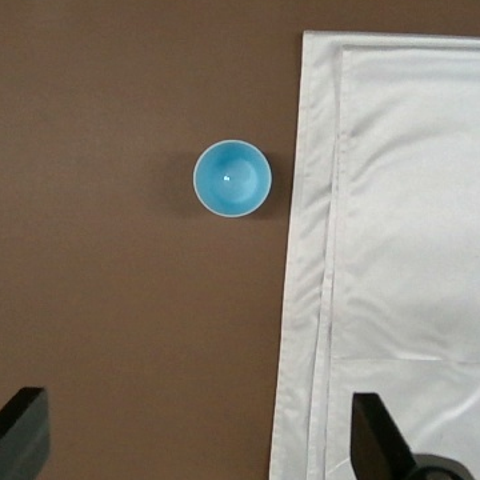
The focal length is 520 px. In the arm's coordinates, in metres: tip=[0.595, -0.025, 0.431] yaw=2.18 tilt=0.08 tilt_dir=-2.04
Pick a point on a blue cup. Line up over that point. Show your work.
Blue cup: pixel (234, 171)
Going straight down, the gripper lands at: (240, 268)
Offset right in the picture ≈ -0.006 m
Offset up in the picture ≈ 0.112 m
Picture right, in the arm's axes = (cos(yaw), sin(yaw)) = (cos(2.18), sin(2.18)) = (-0.572, 0.820)
Picture up, in the arm's axes = (-sin(yaw), cos(yaw)) = (-0.820, -0.572)
Move = offset right × picture right + offset up × picture up = -0.006 × (-0.572, 0.820) + 0.112 × (-0.820, -0.572) = (-0.088, -0.069) m
Goal = tip + move = (0.595, -0.025) + (-0.088, -0.069) = (0.507, -0.094) m
Length of the move = √((-0.088)² + (-0.069)²) = 0.112 m
Lined up before moving (within 0.02 m)? 0.112 ≥ 0.02, so no
